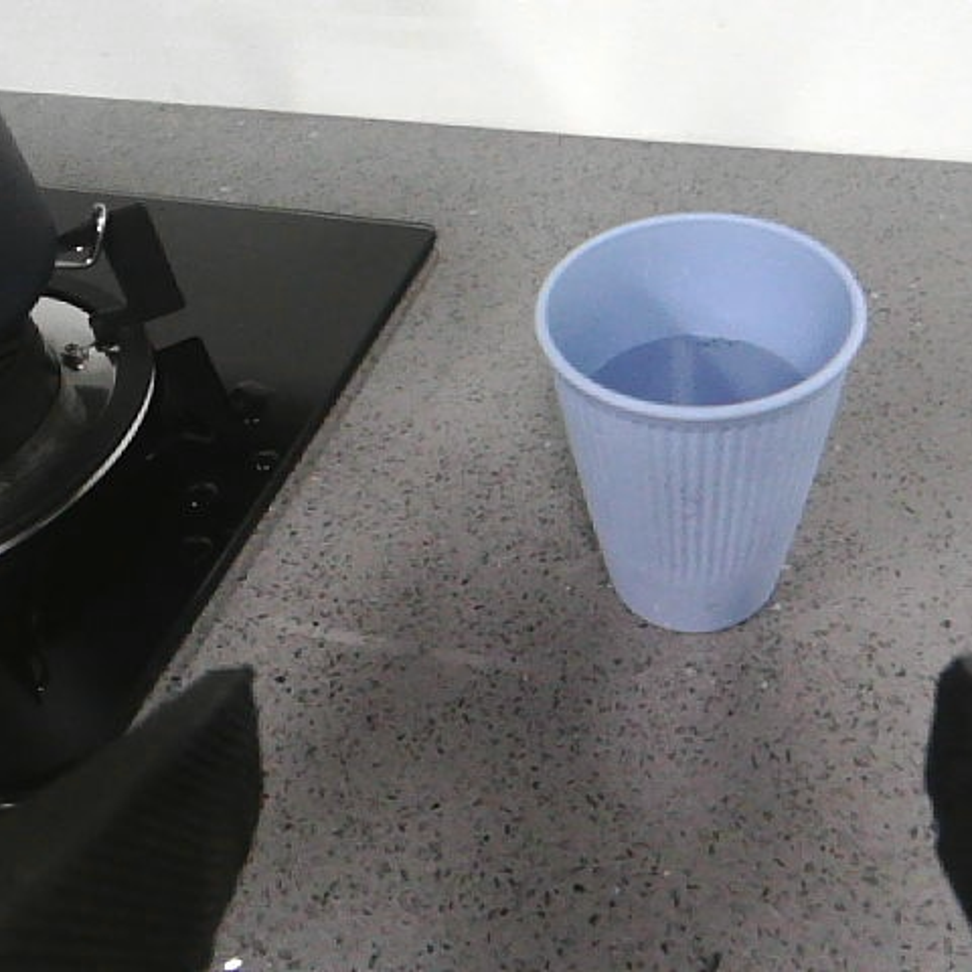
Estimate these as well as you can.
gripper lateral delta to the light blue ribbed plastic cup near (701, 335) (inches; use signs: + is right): 1.2
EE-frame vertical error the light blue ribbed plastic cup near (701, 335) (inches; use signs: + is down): -0.2
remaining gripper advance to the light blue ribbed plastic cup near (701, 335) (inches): 7.1
